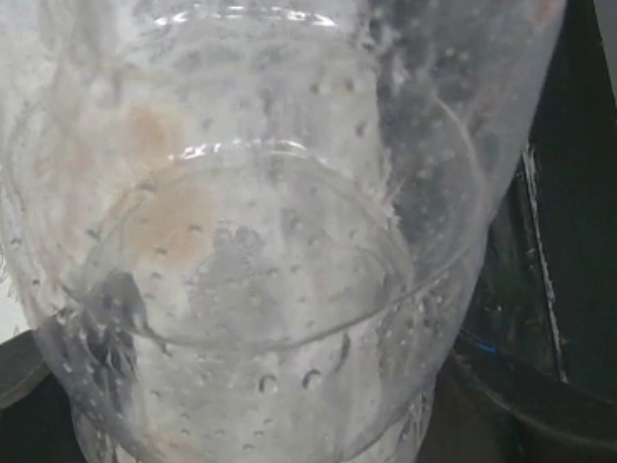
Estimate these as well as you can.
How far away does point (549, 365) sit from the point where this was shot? 310 millimetres
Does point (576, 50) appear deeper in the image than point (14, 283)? yes
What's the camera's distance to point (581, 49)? 349 millimetres
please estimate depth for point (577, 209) 329 millimetres
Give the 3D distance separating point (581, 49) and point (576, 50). 3 millimetres
